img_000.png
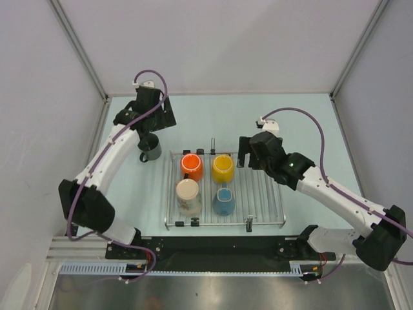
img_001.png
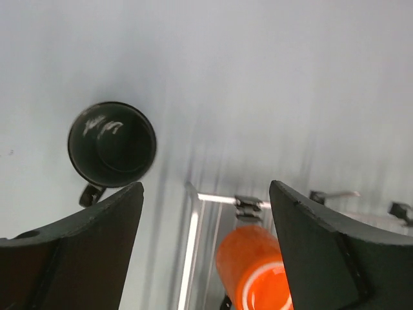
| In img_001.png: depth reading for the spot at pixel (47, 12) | 32 cm |
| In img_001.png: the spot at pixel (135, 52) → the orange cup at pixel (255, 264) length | 30 cm |
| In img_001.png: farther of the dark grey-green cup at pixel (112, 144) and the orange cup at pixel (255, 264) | The dark grey-green cup |
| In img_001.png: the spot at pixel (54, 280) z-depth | 7 cm |
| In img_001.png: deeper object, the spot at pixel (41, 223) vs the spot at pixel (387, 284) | The spot at pixel (41, 223) |
